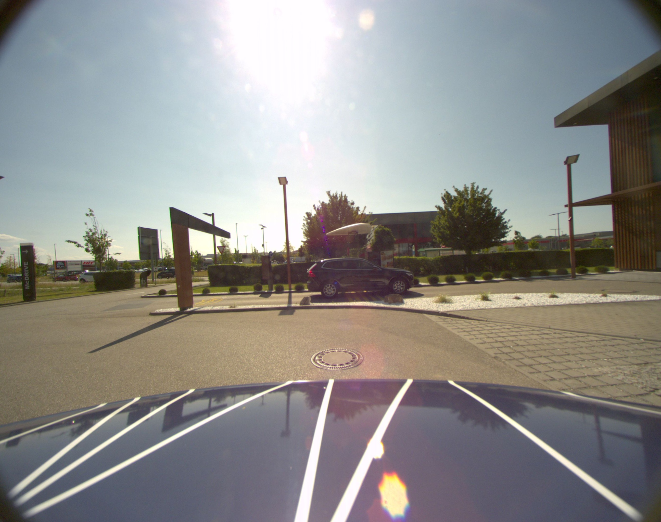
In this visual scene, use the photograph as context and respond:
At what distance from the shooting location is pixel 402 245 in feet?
220

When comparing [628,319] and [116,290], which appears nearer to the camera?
[628,319]

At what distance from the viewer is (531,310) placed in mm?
5979

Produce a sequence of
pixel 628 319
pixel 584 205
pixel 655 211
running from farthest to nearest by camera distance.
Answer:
pixel 584 205, pixel 655 211, pixel 628 319

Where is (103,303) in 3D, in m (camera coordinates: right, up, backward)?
(-11.08, -1.93, -11.26)

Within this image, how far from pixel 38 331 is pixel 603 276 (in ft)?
74.4

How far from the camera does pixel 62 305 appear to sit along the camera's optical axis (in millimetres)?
11268

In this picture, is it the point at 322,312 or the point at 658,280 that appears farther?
the point at 658,280

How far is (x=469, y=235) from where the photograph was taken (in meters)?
16.1

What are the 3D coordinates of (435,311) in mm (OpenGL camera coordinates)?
(2881, -1319, -6415)

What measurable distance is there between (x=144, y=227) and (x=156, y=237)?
69.1 inches

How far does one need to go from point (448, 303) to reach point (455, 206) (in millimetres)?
11851

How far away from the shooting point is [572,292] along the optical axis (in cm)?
863

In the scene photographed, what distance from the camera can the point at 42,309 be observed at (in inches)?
400

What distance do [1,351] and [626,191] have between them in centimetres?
2389

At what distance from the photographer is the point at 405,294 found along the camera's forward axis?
9.52m

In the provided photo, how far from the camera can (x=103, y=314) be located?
27.9 ft

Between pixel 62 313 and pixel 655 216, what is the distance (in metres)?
26.2

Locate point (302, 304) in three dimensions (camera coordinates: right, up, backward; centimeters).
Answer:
(-115, -163, -918)

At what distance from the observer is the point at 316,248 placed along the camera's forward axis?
16.5 meters

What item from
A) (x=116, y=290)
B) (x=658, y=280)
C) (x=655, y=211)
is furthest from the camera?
(x=116, y=290)

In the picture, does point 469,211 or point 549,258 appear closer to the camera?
point 469,211

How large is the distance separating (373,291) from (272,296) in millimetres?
5180
